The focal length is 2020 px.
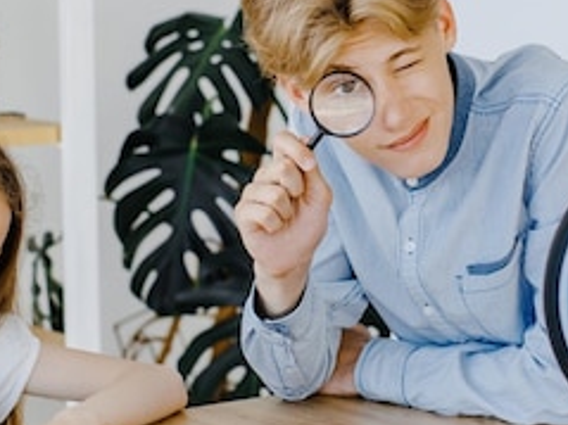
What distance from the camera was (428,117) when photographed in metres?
2.05

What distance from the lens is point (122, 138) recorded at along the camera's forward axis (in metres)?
4.22

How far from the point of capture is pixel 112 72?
4166 mm

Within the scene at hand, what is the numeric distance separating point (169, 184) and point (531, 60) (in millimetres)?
1598

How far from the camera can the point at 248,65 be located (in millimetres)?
3775

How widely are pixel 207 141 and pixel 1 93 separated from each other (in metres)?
0.46

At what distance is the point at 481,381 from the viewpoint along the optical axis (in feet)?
6.70

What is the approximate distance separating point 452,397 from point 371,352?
13cm

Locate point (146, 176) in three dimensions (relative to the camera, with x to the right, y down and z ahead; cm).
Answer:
(-30, -8, 446)

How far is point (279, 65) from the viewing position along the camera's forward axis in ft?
6.66

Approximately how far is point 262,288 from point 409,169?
0.20 m

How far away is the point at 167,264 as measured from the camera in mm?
3689

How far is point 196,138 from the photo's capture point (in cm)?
369

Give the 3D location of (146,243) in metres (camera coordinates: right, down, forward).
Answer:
(-0.30, 0.07, 4.41)

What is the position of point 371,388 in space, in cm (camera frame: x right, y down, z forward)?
(9, 19, 214)

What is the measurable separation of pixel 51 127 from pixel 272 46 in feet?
4.48

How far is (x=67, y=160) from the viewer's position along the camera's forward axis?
130 inches

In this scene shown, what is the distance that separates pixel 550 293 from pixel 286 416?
21.1 inches
